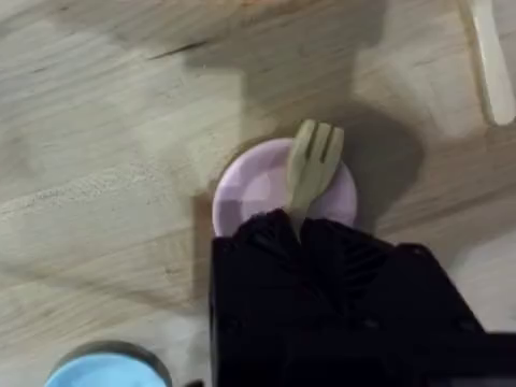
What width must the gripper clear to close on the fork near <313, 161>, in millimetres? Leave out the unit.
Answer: 24
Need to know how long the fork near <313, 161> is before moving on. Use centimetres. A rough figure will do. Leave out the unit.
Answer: 5
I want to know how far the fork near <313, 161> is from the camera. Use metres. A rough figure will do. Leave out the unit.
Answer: 0.20
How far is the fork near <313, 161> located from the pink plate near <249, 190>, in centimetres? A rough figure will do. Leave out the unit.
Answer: 4
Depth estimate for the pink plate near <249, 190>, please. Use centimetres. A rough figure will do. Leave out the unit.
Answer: 21
